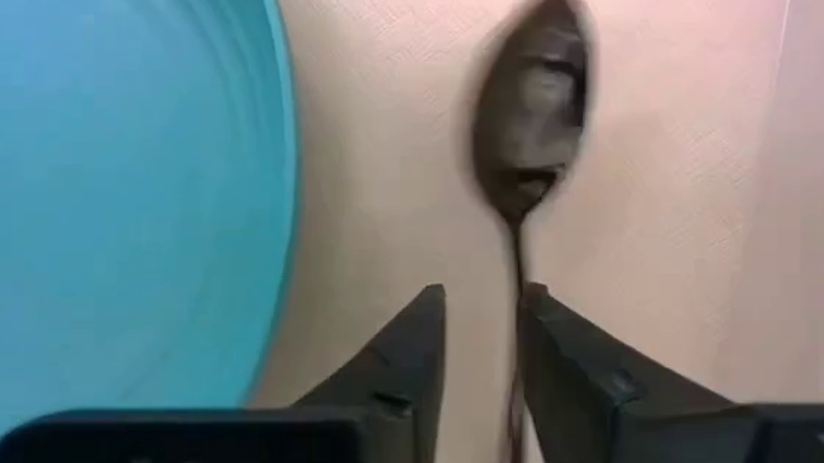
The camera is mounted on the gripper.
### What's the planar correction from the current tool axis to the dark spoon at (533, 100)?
1.2cm to the right, 4.4cm up

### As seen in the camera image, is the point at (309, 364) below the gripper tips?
yes

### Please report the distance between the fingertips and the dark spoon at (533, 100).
5.4cm

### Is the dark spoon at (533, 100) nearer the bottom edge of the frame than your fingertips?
no

